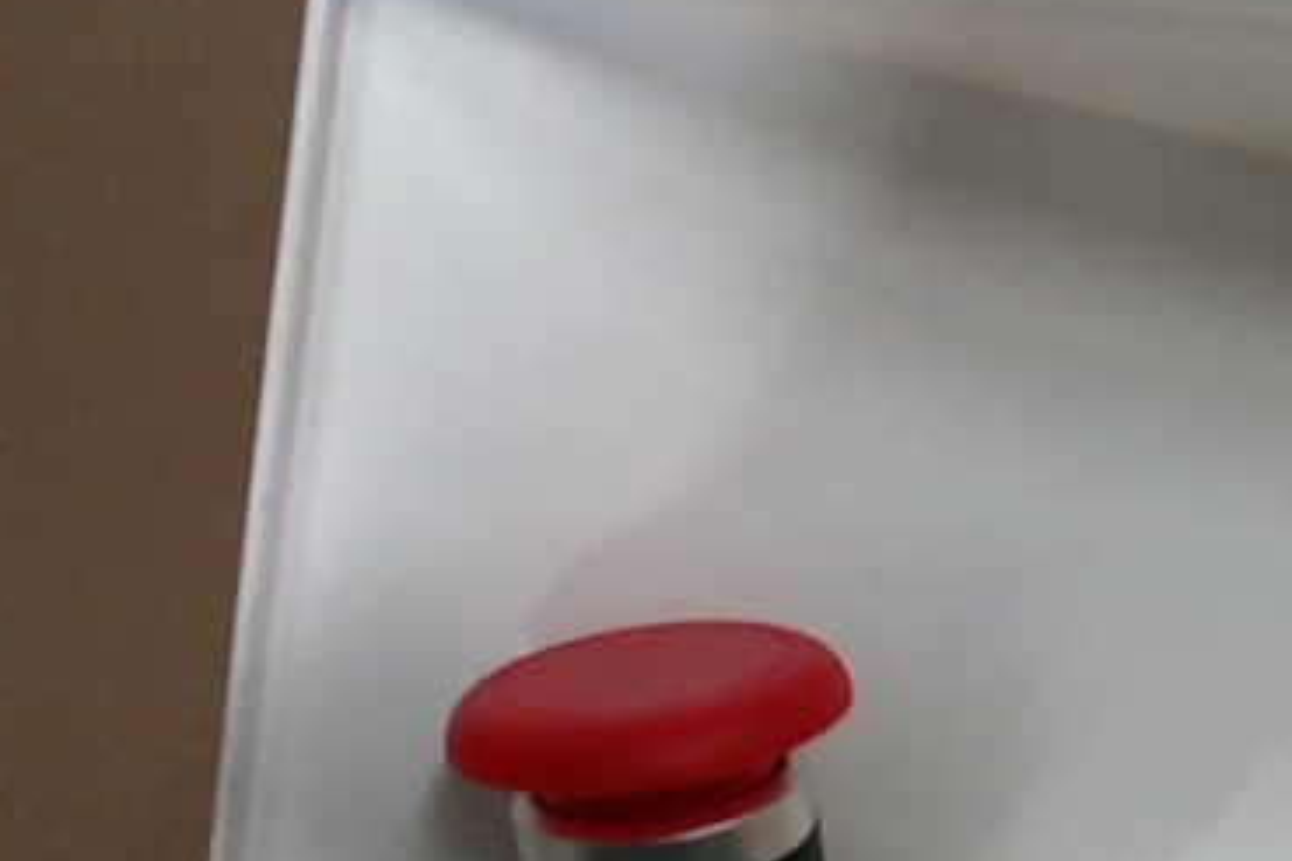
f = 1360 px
What's the camera depth reading for the red-capped button? Reply in plain English.
In camera coordinates, the red-capped button has a depth of 128 mm.
Looking at this picture, how long is the red-capped button? Reply in plain English.
The real-world length of the red-capped button comes to approximately 40 mm.
